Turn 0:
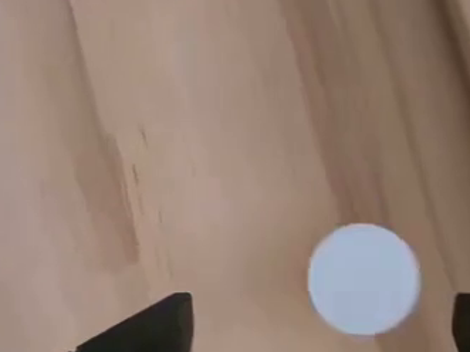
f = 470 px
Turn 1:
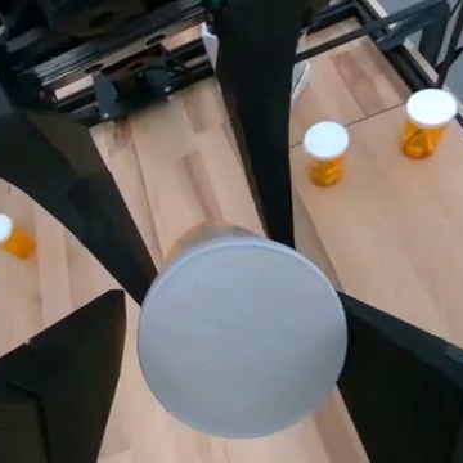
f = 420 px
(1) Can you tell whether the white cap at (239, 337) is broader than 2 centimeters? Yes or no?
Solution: Yes.
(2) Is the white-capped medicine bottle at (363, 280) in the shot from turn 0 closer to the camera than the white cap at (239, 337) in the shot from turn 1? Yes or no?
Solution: No.
